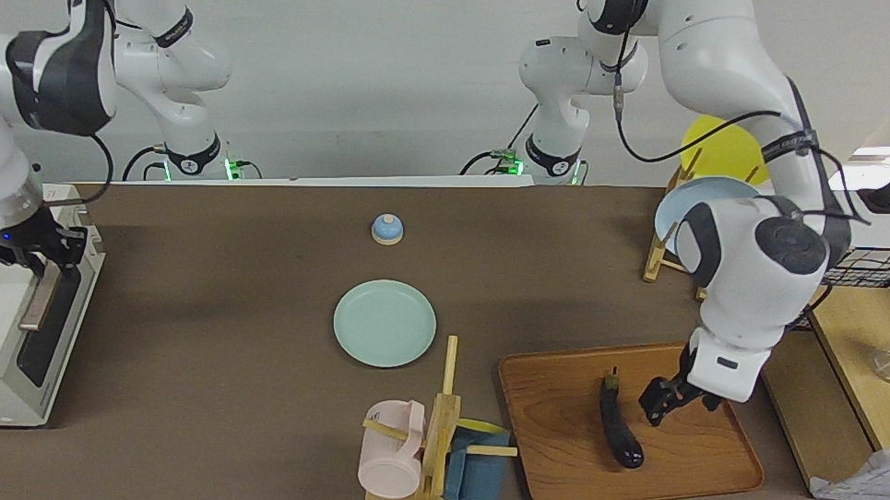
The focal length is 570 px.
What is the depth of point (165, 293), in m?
1.071
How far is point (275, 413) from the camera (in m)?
0.934
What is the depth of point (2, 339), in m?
0.773
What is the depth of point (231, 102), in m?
1.774
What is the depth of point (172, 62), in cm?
107.5
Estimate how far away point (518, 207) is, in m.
1.217
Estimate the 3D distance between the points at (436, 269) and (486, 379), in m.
0.249
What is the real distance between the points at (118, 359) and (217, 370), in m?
0.173
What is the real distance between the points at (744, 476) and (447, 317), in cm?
52.8
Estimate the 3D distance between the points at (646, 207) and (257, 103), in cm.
117.5
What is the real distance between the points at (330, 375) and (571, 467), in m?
0.413
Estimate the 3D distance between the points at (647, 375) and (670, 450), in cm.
13.2
